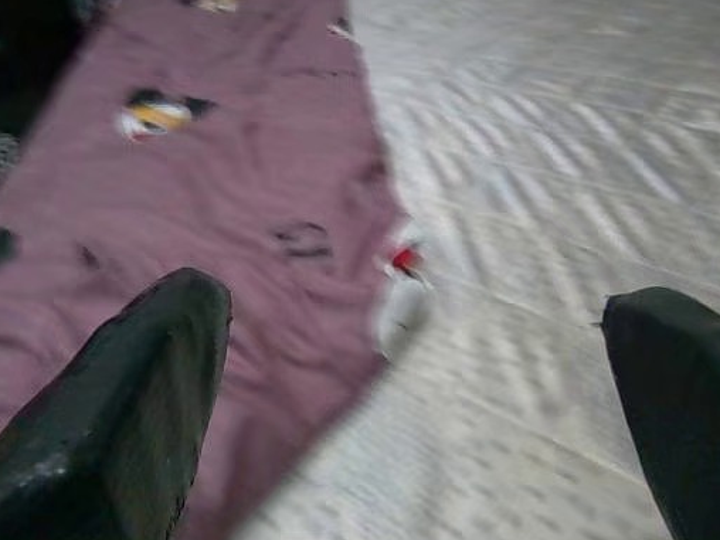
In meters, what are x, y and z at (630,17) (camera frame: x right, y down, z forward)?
(0.458, -0.428, 0.966)

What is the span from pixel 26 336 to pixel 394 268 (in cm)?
26.7

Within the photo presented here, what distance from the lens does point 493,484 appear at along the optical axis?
323 millimetres

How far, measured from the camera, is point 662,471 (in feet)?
0.270

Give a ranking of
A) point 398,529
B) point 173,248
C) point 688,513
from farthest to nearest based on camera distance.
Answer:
point 173,248
point 398,529
point 688,513

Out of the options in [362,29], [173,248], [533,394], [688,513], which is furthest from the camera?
[362,29]

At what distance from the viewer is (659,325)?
8.3 cm

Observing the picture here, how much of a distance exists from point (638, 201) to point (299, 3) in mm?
731

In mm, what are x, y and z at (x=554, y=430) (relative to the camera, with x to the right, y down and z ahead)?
(119, 98, 348)

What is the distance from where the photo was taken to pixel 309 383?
0.351m

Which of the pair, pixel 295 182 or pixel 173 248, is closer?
pixel 173 248

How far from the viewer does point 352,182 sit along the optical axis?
53.6 cm

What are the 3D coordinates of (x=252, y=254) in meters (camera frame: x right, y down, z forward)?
(-0.087, -0.013, 0.473)

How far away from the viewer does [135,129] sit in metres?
0.694

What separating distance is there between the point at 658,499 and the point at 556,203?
492 mm

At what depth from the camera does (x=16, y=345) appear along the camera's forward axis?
0.404 m

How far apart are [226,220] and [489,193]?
0.833ft

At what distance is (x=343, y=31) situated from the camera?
0.904m

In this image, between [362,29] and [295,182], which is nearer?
[295,182]

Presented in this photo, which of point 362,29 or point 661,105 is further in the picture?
point 362,29

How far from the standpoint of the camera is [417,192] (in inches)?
22.65

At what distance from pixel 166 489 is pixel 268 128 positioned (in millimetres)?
615

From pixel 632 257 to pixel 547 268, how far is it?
74 mm
